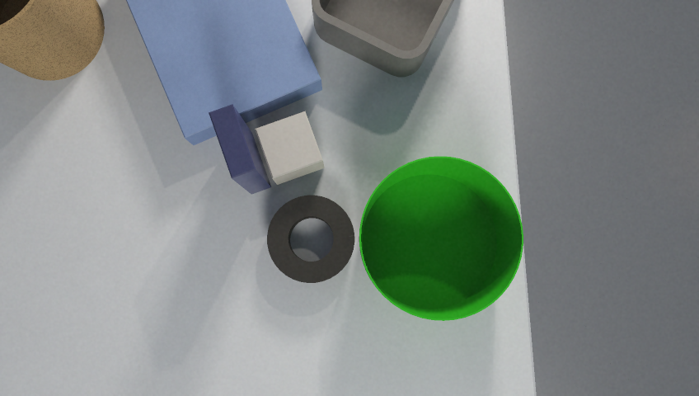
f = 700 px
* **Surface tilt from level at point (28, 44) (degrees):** 87 deg
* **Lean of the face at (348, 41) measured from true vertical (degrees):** 0 deg
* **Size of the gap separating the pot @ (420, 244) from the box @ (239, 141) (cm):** 7.0 cm
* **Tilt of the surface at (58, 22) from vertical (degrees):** 3 deg
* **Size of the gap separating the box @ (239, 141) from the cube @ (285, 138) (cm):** 0.5 cm
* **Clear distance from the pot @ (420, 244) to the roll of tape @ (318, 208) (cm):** 0.4 cm
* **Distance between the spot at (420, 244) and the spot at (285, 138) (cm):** 12.4 cm
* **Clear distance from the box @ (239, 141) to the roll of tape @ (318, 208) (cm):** 1.8 cm
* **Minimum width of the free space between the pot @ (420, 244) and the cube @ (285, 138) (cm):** 4.2 cm
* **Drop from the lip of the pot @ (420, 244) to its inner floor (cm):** 6.1 cm
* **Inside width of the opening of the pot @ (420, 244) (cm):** 10.2 cm
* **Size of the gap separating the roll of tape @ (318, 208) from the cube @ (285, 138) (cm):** 1.6 cm
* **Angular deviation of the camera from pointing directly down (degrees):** 6 deg
